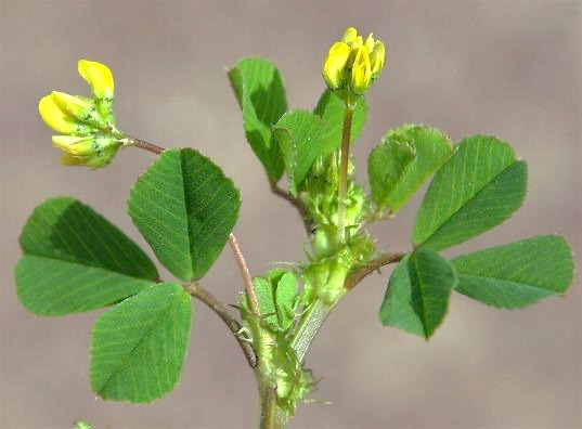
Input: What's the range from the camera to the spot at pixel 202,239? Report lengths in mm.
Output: 89 millimeters
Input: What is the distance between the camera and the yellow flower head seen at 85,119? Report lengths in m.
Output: 0.092 meters
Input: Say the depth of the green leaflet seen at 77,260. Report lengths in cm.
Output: 9.8 centimeters
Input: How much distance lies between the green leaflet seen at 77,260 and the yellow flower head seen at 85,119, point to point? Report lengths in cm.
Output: 1.2 centimeters
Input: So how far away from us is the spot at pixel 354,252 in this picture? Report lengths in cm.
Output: 9.0 centimeters
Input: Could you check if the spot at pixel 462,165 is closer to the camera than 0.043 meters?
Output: No
